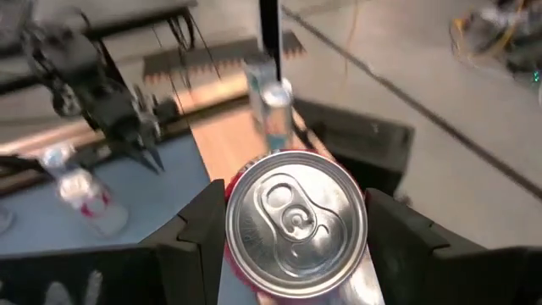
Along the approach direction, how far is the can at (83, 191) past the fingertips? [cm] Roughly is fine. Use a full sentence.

For the fingertips to be even with the can at (83, 191), the arm must advance 27 centimetres.

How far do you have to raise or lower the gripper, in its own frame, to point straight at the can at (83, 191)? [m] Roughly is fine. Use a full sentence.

The TCP, moving up or down in the gripper frame to center on the can at (83, 191), needs to go 0.15 metres down.

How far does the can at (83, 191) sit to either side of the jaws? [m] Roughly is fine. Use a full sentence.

To be in line with the can at (83, 191), the fingertips should slide 0.31 metres left.

